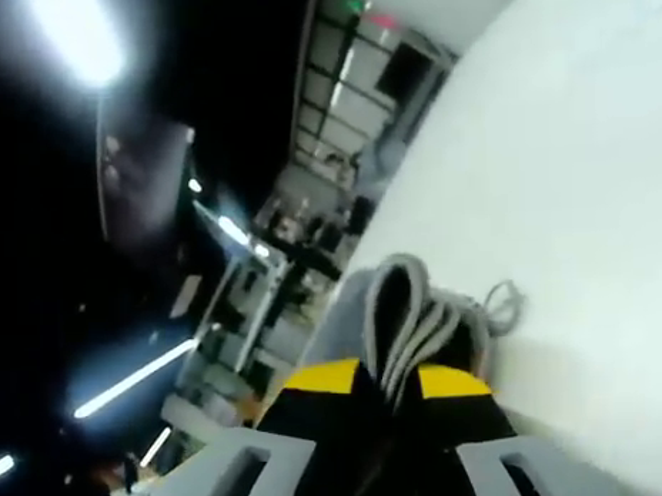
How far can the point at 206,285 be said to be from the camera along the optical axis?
5777 millimetres

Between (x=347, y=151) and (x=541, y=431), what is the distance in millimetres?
5787

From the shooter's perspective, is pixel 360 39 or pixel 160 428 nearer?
pixel 360 39

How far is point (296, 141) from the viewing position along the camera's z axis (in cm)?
584.7

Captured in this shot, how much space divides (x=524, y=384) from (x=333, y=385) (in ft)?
0.275

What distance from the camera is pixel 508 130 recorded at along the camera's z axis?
9.47 inches

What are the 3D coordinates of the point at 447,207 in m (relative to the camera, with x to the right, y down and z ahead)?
(0.123, -0.043, 0.303)

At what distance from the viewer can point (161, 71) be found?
7.314 feet

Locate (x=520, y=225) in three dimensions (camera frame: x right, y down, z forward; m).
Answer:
(0.118, -0.012, 0.163)

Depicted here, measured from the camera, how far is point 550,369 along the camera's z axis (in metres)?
0.093

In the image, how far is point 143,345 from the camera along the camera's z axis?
4.495 m

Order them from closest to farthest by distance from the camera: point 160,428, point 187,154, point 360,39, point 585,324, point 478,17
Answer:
point 585,324 < point 187,154 < point 478,17 < point 360,39 < point 160,428

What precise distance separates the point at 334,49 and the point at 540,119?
418.0cm

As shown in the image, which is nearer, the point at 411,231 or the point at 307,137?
the point at 411,231

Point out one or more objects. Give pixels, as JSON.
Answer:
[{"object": "white bench", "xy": [645, 224]}]

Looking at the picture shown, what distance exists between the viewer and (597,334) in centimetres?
7.8

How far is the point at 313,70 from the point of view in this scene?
13.254ft

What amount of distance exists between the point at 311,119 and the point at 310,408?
5.566 m
